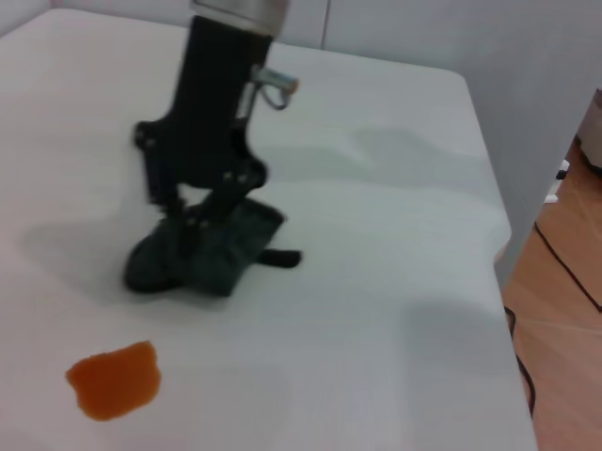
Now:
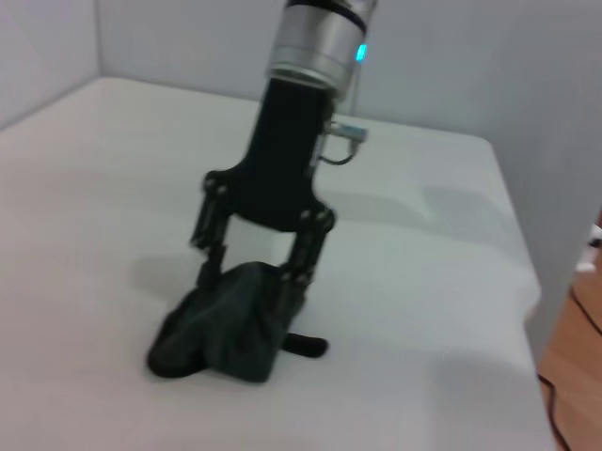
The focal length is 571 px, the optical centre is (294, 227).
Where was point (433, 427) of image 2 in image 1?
[405, 372]
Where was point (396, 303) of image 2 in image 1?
[368, 248]
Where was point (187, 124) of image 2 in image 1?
[146, 58]
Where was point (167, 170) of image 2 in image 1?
[127, 109]
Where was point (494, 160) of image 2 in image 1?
[466, 95]
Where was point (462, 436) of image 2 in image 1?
[434, 381]
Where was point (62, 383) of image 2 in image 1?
[24, 342]
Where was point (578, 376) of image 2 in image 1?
[538, 304]
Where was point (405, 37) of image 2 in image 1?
out of view
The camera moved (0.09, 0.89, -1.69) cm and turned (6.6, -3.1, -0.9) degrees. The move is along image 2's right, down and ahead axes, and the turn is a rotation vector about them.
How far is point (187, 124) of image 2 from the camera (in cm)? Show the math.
In image 1: (146, 58)
Lens distortion: small
Without the rotation = (146, 58) rotated by (-6.6, 3.1, 0.9) degrees = (184, 127)
Disparity in x = 184 - 187 = -3 px, too small to triangulate
Depth ≈ 76.5 cm
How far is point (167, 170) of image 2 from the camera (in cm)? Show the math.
In image 1: (127, 109)
Lens distortion: small
Without the rotation = (127, 109) rotated by (-6.6, 3.1, 0.9) degrees = (164, 175)
Disparity in y = 175 - 170 = 5 px, too small to triangulate
Depth ≈ 64.1 cm
